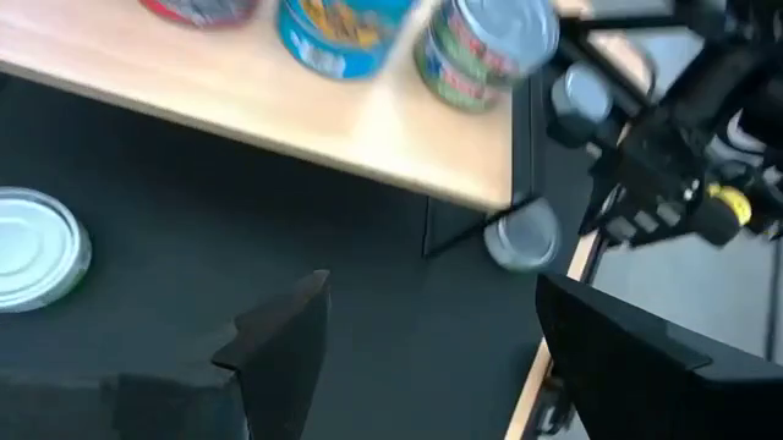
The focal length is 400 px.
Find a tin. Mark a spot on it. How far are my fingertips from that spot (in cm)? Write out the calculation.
Where the fingertips would meet: pixel (431, 293), depth ≈ 11.0 cm
Tin: pixel (47, 249), depth ≈ 28.0 cm
Forward = object depth − fingertip depth = 28.0 − 11.0 = 17.0 cm
Right of the fingertips ≈ -25.9 cm
Down from the fingertips ≈ 0.0 cm
Distance = √(forward² + right² + down²) = √(17.0² + (-25.9)² + 0.0²) = 31.0 cm
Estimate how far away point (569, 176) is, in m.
0.54
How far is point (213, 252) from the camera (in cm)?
35.1
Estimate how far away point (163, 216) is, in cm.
34.4
